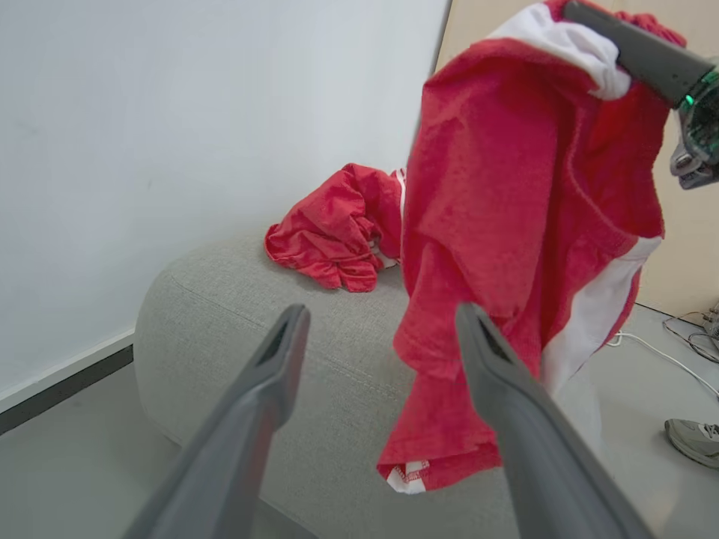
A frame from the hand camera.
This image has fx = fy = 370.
The segment joining the surface at (699, 332) and the surface at (203, 236) has a length of 1703 mm.
Out of the surface at (252, 131) and the surface at (144, 233), closest to the camera is the surface at (144, 233).
Measured in 3D, the distance from the surface at (622, 366) to the surface at (318, 156) is 1069 mm.
Between the surface at (699, 332) and the surface at (318, 156), the one more in the foreground is the surface at (318, 156).
Of the surface at (714, 506) and the surface at (622, 366), the one sitting further away is the surface at (622, 366).
The distance from the camera to the surface at (203, 236) comes out to 772 mm.
Measured in 3D, the distance from the surface at (714, 506) to the surface at (144, 233) is 1194 mm.
